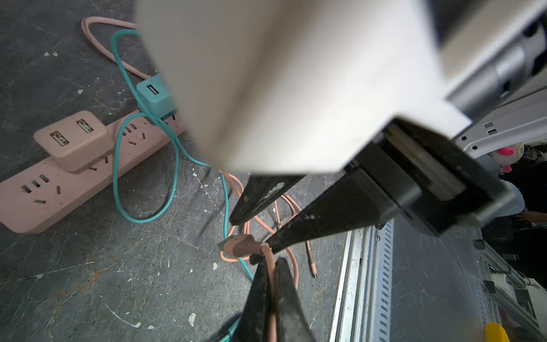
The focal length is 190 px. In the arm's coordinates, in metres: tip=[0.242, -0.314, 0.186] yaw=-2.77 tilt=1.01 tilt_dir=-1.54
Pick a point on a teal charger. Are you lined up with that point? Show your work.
Teal charger: at (156, 97)
Going straight down, the gripper lands at: (207, 267)
Error right in the image ~ -0.087 m
Error up in the image ~ 0.150 m
Image right, in the arm's axes = (cos(yaw), sin(yaw)) = (cos(-2.77), sin(-2.77)) = (-0.932, -0.363)
Image up, in the arm's axes = (-sin(yaw), cos(yaw)) = (0.363, -0.932)
Move = error right * image right + error up * image up = -0.087 * (-0.932, -0.363) + 0.150 * (0.363, -0.932) = (0.136, -0.108) m
New position = tip + move = (0.242, -0.314) + (0.136, -0.108) = (0.378, -0.422) m
Distance to move = sqrt(0.136**2 + (-0.108)**2) = 0.174 m
Lined up (within 0.02 m)? 0.174 >= 0.02, so no
